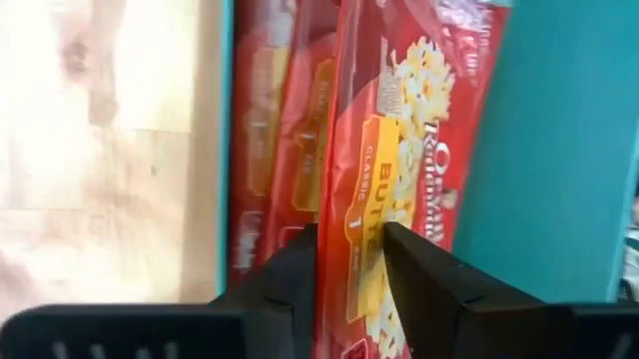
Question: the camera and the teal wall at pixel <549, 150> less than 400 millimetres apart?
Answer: yes

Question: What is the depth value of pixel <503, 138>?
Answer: 193 millimetres

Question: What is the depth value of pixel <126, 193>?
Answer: 173 millimetres

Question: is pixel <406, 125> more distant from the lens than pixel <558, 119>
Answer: no

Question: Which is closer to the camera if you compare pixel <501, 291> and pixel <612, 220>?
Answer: pixel <501, 291>

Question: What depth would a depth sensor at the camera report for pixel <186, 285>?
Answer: 194 millimetres

